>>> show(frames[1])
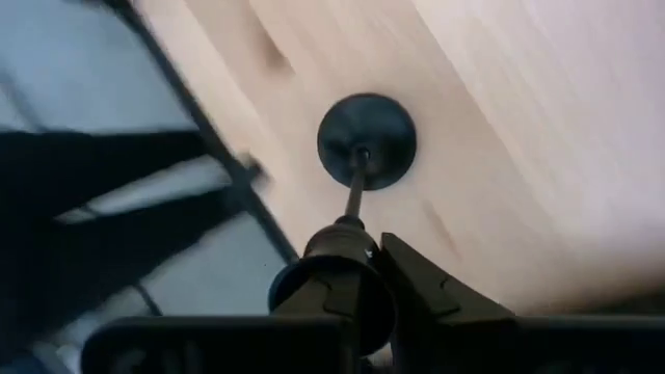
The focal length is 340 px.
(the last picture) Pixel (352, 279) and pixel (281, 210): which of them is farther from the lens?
Pixel (281, 210)

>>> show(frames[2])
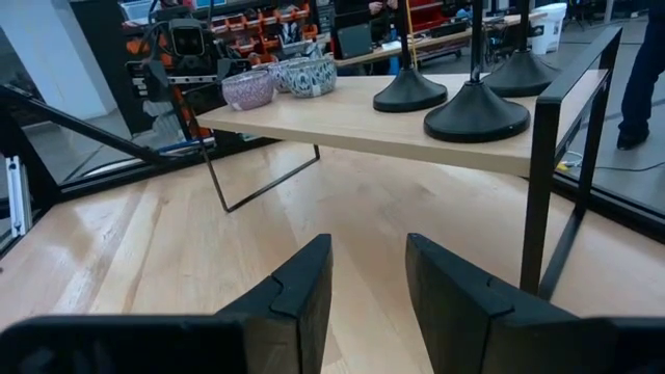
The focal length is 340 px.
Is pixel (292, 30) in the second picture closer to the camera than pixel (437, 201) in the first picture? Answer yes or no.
No

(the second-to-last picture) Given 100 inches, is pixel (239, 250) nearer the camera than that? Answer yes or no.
Yes

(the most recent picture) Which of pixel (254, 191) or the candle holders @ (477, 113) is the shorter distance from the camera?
The candle holders @ (477, 113)

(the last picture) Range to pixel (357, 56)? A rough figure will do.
94 inches

